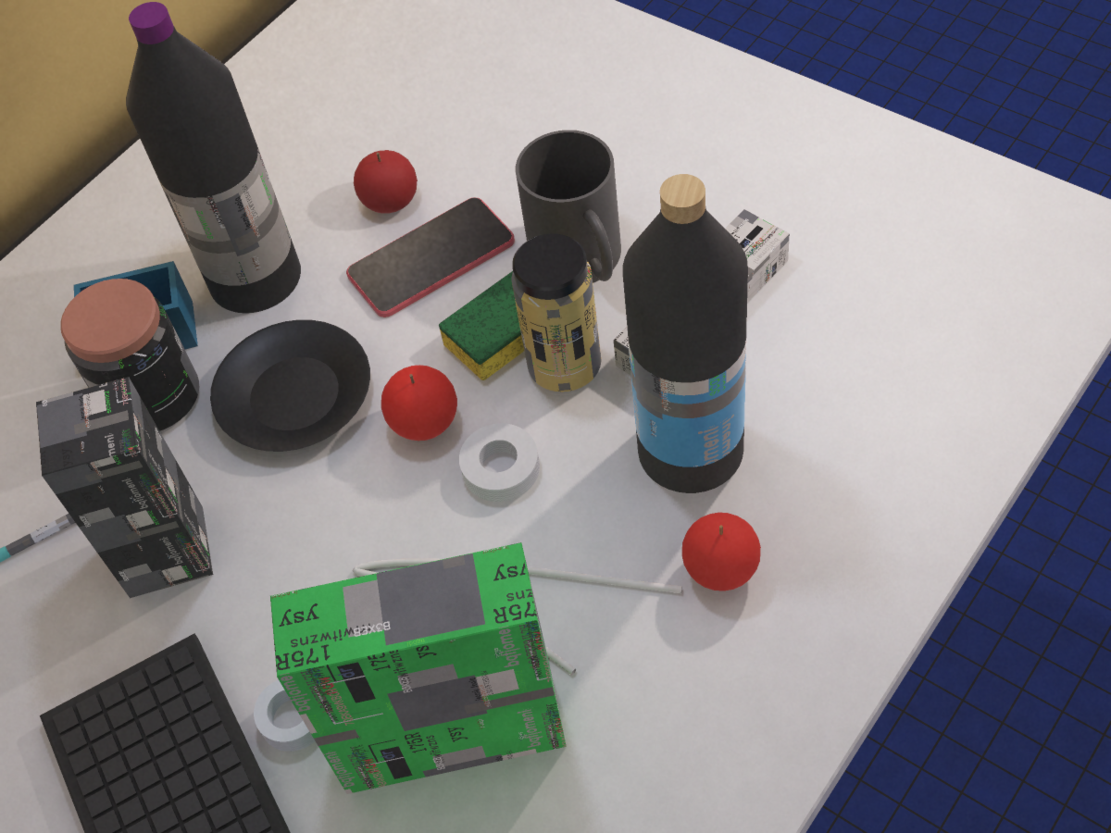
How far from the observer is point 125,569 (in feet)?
3.777

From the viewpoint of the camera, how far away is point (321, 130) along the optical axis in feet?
4.835

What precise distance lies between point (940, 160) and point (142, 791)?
35.19 inches

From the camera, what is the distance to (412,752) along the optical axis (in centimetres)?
103.4

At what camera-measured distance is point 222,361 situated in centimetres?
129.3

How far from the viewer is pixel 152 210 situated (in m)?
1.432

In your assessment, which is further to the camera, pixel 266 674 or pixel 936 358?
pixel 936 358

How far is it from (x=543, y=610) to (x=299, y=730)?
0.680ft

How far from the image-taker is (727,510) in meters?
1.180

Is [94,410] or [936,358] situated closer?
[94,410]

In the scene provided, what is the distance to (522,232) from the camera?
1370mm

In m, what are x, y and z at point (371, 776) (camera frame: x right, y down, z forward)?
(-0.133, 0.260, 1.055)

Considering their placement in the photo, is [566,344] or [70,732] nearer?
[70,732]

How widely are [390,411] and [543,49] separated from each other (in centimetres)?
49.6

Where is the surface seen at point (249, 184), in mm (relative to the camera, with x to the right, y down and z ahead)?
(-259, -196, 1235)

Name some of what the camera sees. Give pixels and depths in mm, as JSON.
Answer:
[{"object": "phone", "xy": [430, 256], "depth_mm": 1353}, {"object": "mug", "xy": [569, 177], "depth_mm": 1327}]

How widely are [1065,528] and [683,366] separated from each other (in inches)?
40.94

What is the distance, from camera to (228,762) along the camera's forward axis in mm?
1079
